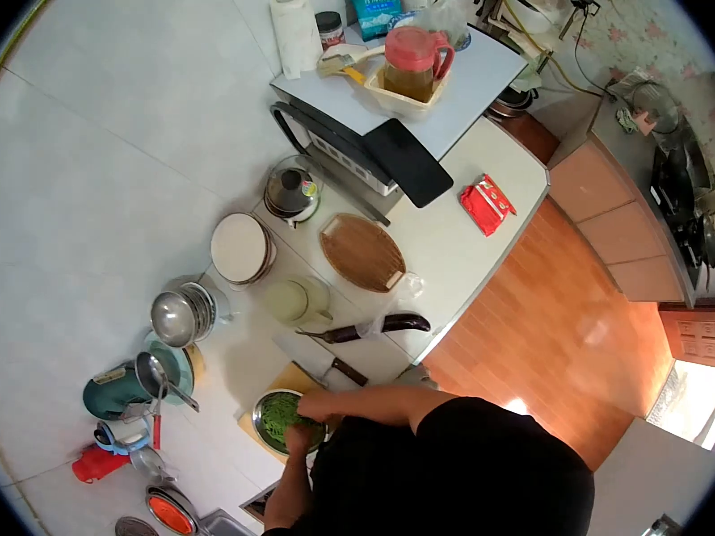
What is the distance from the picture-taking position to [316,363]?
2.502ft

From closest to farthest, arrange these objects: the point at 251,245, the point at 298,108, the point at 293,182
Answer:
the point at 298,108, the point at 293,182, the point at 251,245

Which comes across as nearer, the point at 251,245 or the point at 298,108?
the point at 298,108

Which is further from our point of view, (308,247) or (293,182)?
(308,247)

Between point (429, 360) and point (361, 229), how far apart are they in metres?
0.999

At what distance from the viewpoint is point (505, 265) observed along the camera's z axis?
1.426m

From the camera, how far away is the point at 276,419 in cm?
72.1

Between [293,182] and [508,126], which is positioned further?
[508,126]

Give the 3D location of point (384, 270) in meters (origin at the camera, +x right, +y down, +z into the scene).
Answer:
(0.075, 0.006, 0.768)

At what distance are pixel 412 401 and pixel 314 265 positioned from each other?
508 millimetres

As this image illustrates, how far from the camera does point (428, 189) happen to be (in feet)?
1.377

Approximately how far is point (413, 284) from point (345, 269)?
7.65 inches

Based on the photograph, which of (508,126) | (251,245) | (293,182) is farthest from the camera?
(508,126)

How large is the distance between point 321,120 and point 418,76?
21.1 centimetres

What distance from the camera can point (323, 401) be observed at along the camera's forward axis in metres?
0.570

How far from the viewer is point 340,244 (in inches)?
30.45

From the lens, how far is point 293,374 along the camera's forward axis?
2.535ft

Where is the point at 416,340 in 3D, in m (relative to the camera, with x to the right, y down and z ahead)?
(0.166, 0.205, 0.750)

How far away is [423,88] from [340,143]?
0.180m

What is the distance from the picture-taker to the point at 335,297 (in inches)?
29.77

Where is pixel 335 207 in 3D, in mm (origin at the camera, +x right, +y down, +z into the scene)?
(-65, -180, 802)

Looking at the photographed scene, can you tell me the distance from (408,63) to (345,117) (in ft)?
0.555

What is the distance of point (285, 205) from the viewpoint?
815mm
